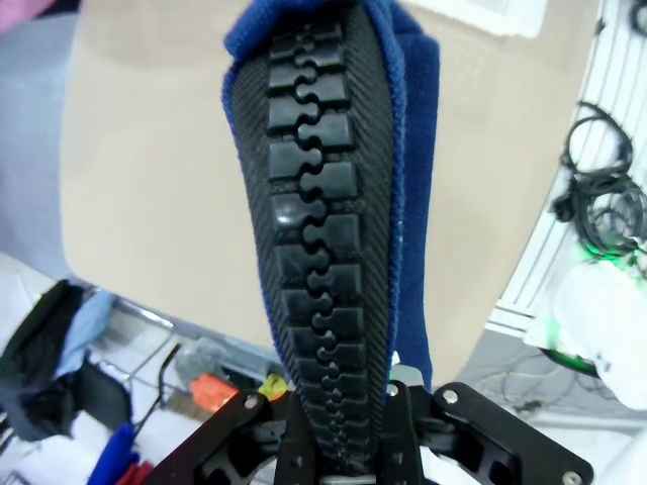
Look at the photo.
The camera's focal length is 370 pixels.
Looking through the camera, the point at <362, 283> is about 61 mm away.
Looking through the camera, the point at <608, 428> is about 1493 mm away.
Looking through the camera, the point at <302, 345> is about 66 mm away.
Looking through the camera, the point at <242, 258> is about 425 mm away.
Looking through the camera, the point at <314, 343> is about 66 mm away.
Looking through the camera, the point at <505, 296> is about 556 mm away.
